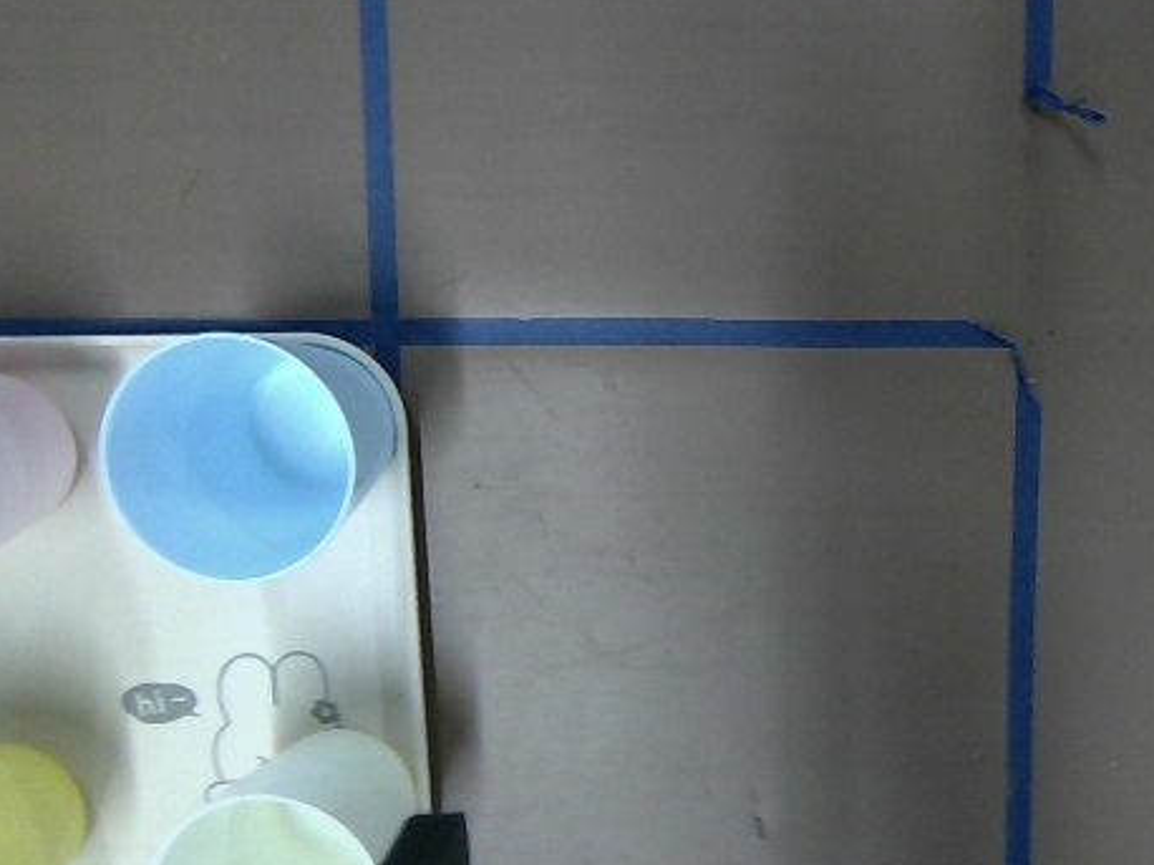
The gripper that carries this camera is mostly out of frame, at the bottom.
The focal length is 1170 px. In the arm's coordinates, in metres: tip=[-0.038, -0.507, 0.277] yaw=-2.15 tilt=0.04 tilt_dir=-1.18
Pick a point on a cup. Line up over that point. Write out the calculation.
Cup: pixel (245, 442)
Spot straight below the gripper: (768, 509)
Error right in the picture ≈ -0.191 m
Error up in the picture ≈ 0.031 m
Picture right, in the arm's axes = (cos(yaw), sin(yaw)) = (cos(-2.15), sin(-2.15)) = (-0.547, -0.837)
Picture up, in the arm's axes = (-sin(yaw), cos(yaw)) = (0.837, -0.547)
Move = error right × picture right + error up × picture up = -0.191 × (-0.547, -0.837) + 0.031 × (0.837, -0.547) = (0.130, 0.143) m
New position = tip + move = (-0.038, -0.507) + (0.130, 0.143) = (0.092, -0.364) m
Length of the move = √(0.130² + 0.143²) = 0.193 m
Lined up to begin with (within 0.02 m)? 0.193 ≥ 0.02, so no
